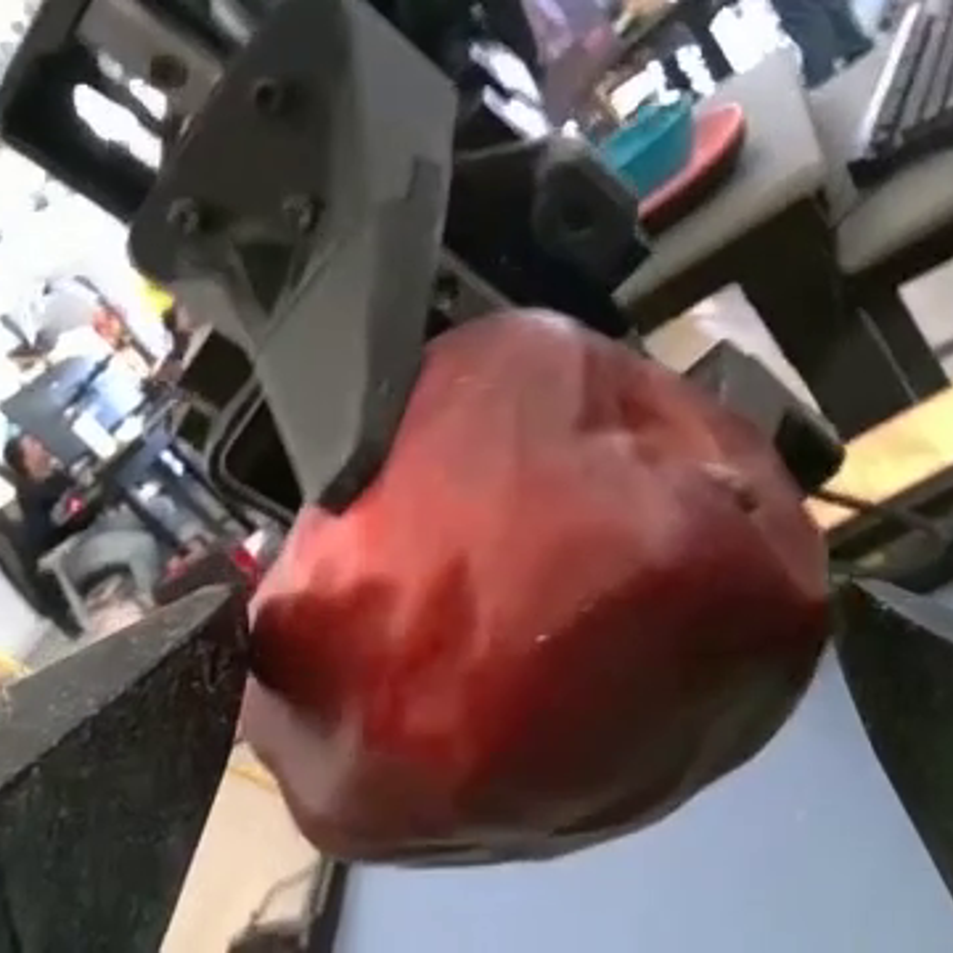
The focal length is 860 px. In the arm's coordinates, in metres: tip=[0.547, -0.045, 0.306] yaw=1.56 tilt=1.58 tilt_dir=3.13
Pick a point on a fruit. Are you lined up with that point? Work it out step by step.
Fruit: at (533, 623)
Going straight down, the gripper lands at: (555, 635)
Gap right in the picture ≈ 0.005 m, ignoring height (the point only appears left of the landing spot because of the viewpoint)
Gap up in the picture ≈ -0.023 m
Picture right, in the arm's axes = (cos(yaw), sin(yaw)) = (cos(1.56), sin(1.56)) = (0.011, 1.000)
Picture up, in the arm's axes = (-sin(yaw), cos(yaw)) = (-1.000, 0.011)
Move = gap right × picture right + gap up × picture up = 0.005 × (0.011, 1.000) + (-0.023) × (-1.000, 0.011) = (0.023, 0.005) m
Target = tip + move = (0.547, -0.045) + (0.023, 0.005) = (0.570, -0.040) m
Distance to move = √(0.023² + 0.005²) = 0.024 m
Lined up (within 0.02 m)? 0.024 ≥ 0.02, so no
